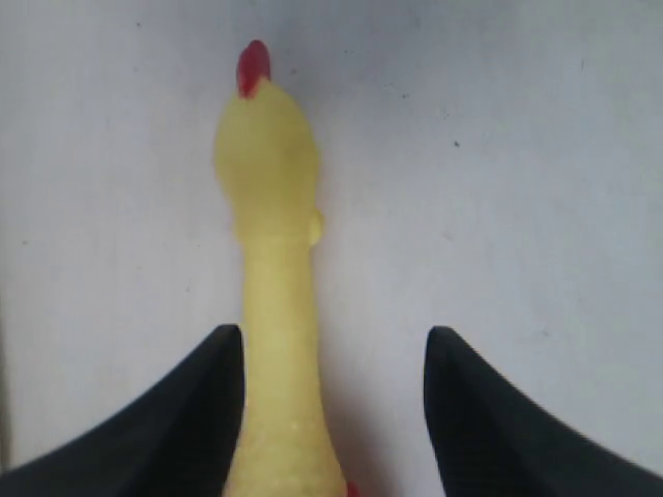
point 325,283 range from camera (mm) = 207
point 177,269 range from camera (mm) = 218
point 219,373 range from camera (mm) = 96
point 390,130 range from camera (mm) = 216
point 391,95 range from camera (mm) = 219
